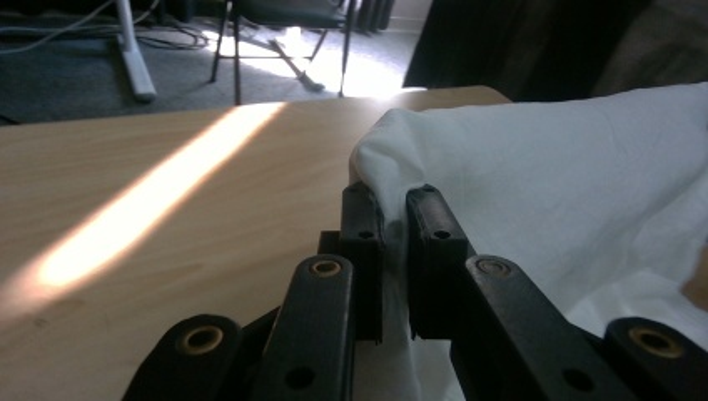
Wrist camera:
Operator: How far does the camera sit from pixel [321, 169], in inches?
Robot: Approximately 14.6 inches.
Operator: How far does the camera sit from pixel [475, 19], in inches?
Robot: Approximately 53.3 inches.
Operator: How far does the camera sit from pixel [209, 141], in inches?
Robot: Approximately 14.2 inches.
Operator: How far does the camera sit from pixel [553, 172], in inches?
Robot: Approximately 5.6 inches.
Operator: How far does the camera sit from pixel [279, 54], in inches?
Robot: Approximately 75.7 inches.
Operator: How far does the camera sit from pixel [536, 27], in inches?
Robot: Approximately 51.9 inches.
